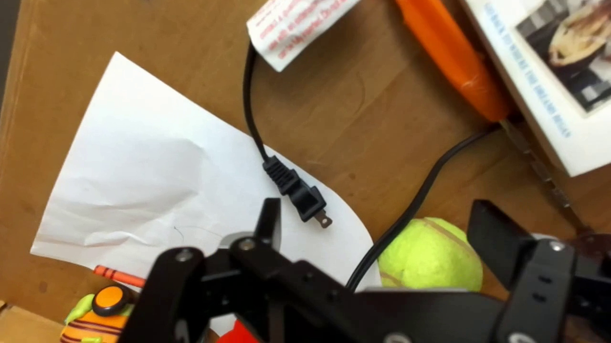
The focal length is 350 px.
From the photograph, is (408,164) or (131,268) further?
(131,268)

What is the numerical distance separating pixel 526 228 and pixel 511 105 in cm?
10.0

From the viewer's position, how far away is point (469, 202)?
0.230 meters

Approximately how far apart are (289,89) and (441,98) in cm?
8.4

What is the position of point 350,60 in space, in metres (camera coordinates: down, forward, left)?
(-0.060, 0.186, -0.022)

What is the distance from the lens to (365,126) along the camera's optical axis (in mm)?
207

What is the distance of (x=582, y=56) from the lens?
141mm

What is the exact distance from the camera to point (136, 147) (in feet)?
0.727

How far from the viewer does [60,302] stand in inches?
14.04

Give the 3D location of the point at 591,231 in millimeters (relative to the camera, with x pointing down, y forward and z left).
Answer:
(39, 231, -186)

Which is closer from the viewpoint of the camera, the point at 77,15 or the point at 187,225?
the point at 77,15

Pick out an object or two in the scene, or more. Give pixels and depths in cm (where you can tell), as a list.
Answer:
- orange handle (453, 57): 16.9 cm
- tennis ball (431, 257): 19.9 cm
- black plug (305, 197): 21.9 cm
- cable (416, 205)
- white paper (157, 157): 22.6 cm
- white tag (296, 28): 15.5 cm

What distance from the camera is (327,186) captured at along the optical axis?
23.5 cm

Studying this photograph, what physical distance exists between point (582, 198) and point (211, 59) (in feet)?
0.780

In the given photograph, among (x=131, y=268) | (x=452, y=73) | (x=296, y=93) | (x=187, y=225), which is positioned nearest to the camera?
(x=452, y=73)

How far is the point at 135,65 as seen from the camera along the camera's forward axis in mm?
199

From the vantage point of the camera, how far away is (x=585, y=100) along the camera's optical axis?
0.145 m

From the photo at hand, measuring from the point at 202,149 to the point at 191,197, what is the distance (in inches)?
1.65
